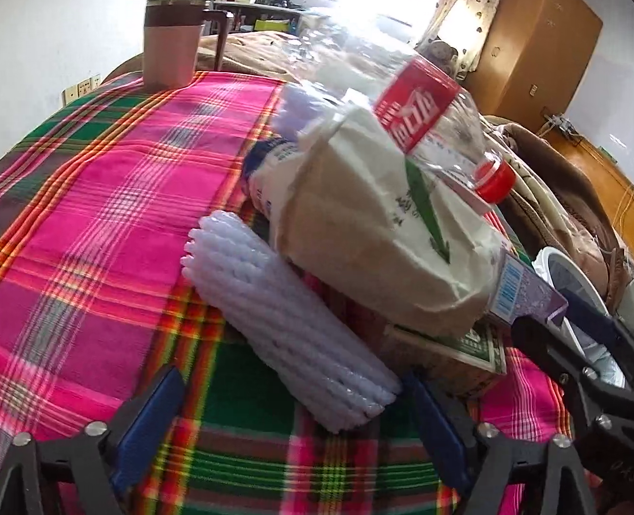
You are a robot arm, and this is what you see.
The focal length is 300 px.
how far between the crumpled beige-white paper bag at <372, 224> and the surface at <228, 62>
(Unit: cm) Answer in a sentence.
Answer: The crumpled beige-white paper bag at <372, 224> and the surface at <228, 62> sit about 62.9 cm from each other.
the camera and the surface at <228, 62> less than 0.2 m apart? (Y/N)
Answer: N
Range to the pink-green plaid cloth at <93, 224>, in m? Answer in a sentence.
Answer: The depth of the pink-green plaid cloth at <93, 224> is 0.142 m.
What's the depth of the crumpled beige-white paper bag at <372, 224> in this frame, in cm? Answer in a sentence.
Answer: Looking through the camera, the crumpled beige-white paper bag at <372, 224> is about 9.2 cm away.
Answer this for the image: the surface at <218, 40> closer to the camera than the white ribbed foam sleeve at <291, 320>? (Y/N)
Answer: N
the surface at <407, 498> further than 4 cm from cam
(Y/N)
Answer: Y
